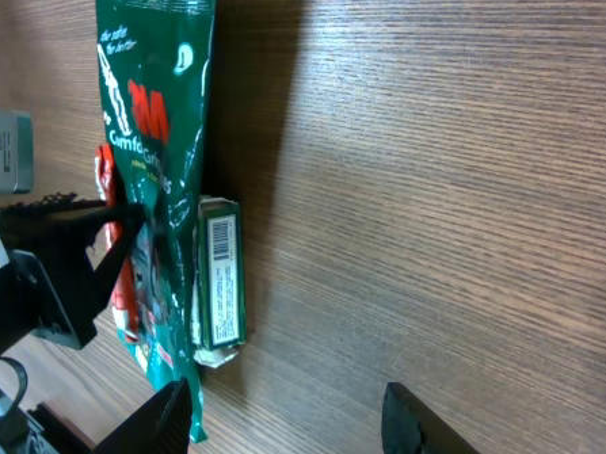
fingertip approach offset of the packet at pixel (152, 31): 0.18 meters.
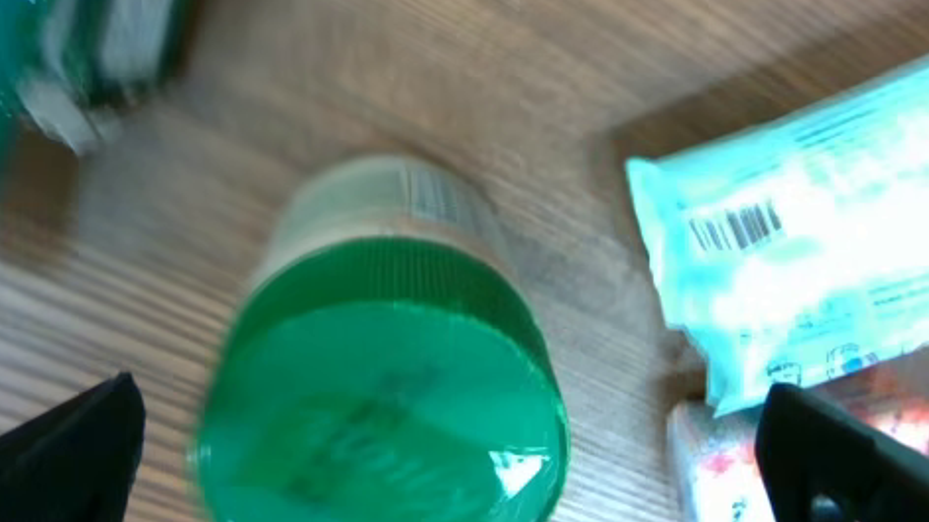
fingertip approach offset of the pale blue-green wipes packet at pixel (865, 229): 0.07 meters.
